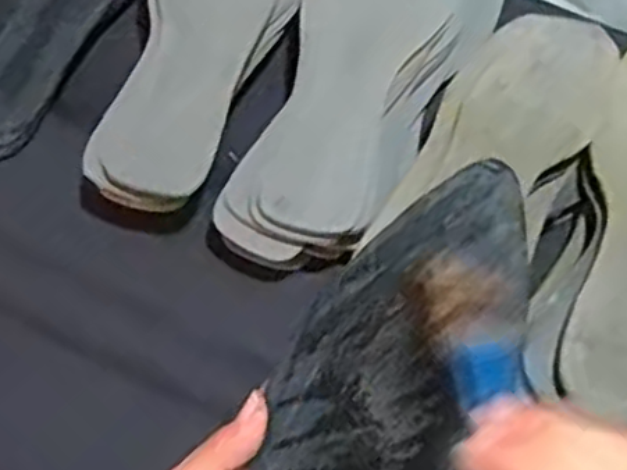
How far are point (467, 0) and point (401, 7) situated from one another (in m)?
0.048

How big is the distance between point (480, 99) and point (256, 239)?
160 mm

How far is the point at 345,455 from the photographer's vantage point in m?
0.325

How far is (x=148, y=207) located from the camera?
1.648 ft

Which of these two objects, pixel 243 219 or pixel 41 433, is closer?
pixel 243 219

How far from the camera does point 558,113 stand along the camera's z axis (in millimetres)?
516

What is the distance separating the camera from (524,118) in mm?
512

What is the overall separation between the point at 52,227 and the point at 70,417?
0.122 meters

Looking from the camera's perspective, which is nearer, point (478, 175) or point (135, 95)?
point (478, 175)

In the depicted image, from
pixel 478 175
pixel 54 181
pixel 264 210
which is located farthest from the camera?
pixel 54 181

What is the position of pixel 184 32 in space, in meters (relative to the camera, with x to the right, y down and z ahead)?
(-0.080, -0.125, 0.525)

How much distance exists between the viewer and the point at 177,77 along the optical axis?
20.44 inches

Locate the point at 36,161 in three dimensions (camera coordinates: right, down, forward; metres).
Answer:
(-0.178, -0.047, 0.545)

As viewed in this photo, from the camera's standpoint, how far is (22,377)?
542 mm

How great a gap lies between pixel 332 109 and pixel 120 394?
0.229m

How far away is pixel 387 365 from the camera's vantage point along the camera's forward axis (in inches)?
12.54

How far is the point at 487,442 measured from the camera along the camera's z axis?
215mm

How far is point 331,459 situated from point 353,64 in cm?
26.5

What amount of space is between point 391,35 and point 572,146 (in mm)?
127

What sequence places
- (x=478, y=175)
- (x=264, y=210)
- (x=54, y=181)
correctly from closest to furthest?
1. (x=478, y=175)
2. (x=264, y=210)
3. (x=54, y=181)

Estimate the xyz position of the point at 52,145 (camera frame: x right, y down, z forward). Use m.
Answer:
(-0.169, -0.058, 0.547)

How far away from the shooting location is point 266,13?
0.531 metres

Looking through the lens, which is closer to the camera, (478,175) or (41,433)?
(478,175)
